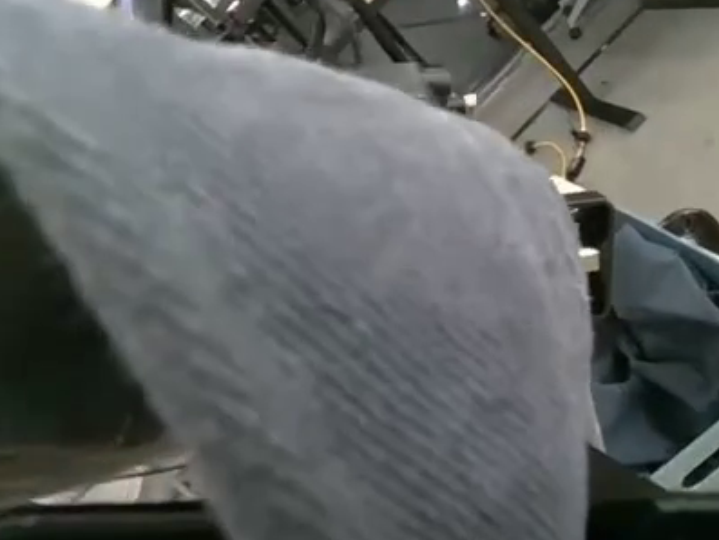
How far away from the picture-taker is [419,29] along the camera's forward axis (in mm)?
3981

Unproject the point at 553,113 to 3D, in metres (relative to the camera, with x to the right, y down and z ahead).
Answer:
(1.015, -0.819, 3.039)

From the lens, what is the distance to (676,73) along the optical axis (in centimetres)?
248.6

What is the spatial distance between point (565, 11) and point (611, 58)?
644 mm

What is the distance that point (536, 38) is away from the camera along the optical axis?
2.574 metres

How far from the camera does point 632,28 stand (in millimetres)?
3027

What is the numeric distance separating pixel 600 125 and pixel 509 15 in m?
0.648

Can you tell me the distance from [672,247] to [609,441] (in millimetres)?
151

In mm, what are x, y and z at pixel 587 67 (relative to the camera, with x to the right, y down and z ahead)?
(1227, -1084, 3109)

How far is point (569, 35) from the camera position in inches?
132.76

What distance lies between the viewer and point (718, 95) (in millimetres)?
2183

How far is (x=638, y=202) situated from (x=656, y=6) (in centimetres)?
151.7

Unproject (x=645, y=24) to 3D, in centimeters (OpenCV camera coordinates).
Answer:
(147.4, -126.3, 295.8)

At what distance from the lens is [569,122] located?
2.847m

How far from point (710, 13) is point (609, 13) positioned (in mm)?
748

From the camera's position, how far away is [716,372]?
0.384 m

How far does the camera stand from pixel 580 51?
3.200m

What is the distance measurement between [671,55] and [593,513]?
3080 millimetres
